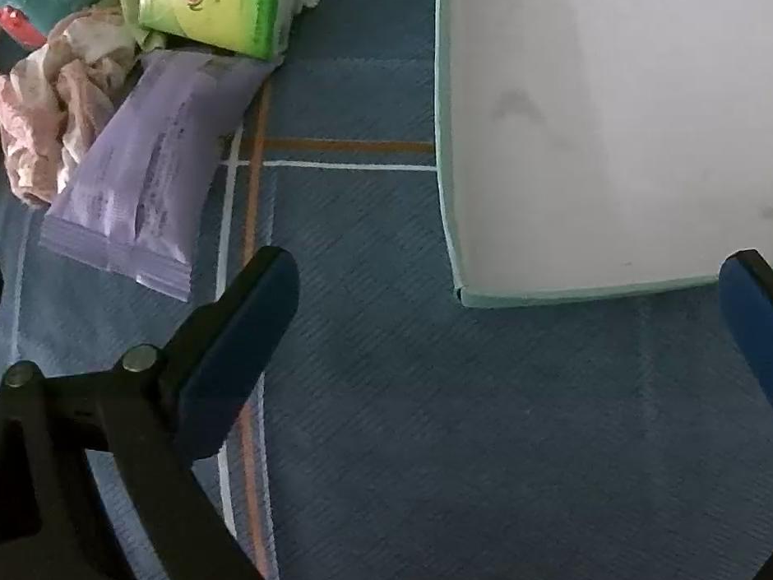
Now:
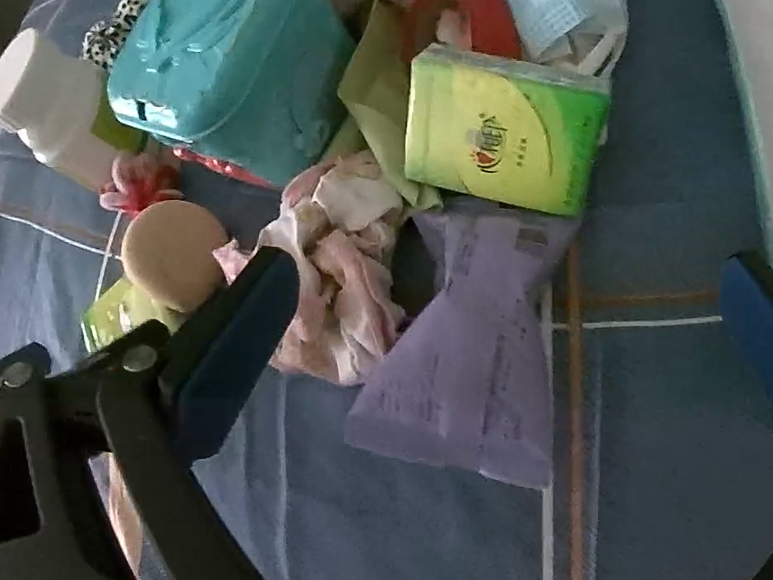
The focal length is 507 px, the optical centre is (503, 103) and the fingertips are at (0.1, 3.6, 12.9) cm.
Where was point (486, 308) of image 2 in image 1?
[158, 111]
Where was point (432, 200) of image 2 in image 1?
[157, 43]
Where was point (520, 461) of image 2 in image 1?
[165, 265]
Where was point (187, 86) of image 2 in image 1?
out of view
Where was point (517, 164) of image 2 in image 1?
[216, 0]
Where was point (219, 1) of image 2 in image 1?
out of view
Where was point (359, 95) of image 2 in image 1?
out of view
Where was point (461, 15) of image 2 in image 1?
out of view
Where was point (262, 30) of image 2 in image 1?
out of view
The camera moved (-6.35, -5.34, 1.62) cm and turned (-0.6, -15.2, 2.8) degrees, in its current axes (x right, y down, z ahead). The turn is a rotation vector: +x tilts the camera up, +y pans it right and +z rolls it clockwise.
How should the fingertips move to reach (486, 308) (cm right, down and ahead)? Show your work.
Same point in image 1: (158, 111)
Lens distortion: large, but it mostly cancels out here
Corrected for the turn = (158, 111) rotated by (0.6, 15.2, -2.8) degrees = (329, 117)
Shift in y = 117 - 308 = -191 px
Pixels from centre = 117 - 103 = 14 px
Depth = (focal length × move down - pixels from centre × move ahead) / shift = (507 × (-5.34) - 14 × 1.62) / (-191) = (-2707.38 - 22.68) / (-191) = -2730.06 / (-191) = 14.3 cm
Right of the camera ≈ -0.5 cm
Down from the camera ≈ 6.1 cm
From the fingertips = (right, down, depth) - fingertips = (-0.5, 6.1, 14.3) - (0.1, 3.6, 12.9) = (-0.6, 2.5, 1.4) cm
Would closing now pinch that exact spot? no
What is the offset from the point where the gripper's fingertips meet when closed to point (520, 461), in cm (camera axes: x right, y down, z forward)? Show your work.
Same point in image 1: (165, 265)
Lens distortion: too large to triangulate
Estimated depth ≈ 11.7 cm
Right of the camera ≈ 0.5 cm
Down from the camera ≈ 10.1 cm
From the fingertips = (right, down, depth) - fingertips = (0.5, 10.1, 11.7) - (0.1, 3.6, 12.9) = (0.4, 6.5, -1.2) cm
Would closing now pinch that exact spot? no
